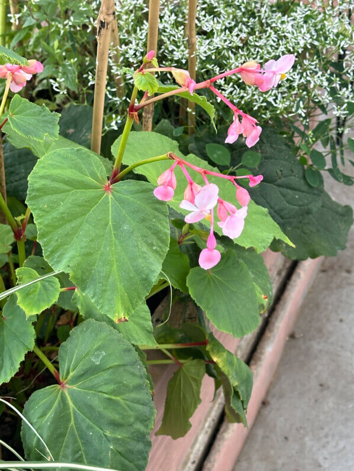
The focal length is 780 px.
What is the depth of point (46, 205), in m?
0.586
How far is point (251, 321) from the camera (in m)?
0.728
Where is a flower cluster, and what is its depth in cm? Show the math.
Location: (248, 78)
Edges: (190, 94), (291, 67)
Size in the image = √((291 − 190)² + (94 − 67)²) = 105 px
Real size ≈ 7.8 cm
Depth = focal length × real size / size in the image = 780 × 7.8 / 105 = 57.9 cm
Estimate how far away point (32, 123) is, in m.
0.662
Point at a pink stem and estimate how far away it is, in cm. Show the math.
Location: (206, 171)
Edges: (169, 156), (252, 176)
Size in the image = √((252 − 169)² + (176 − 156)²) = 85 px
Real size ≈ 6.2 cm
Depth = focal length × real size / size in the image = 780 × 6.2 / 85 = 56.9 cm
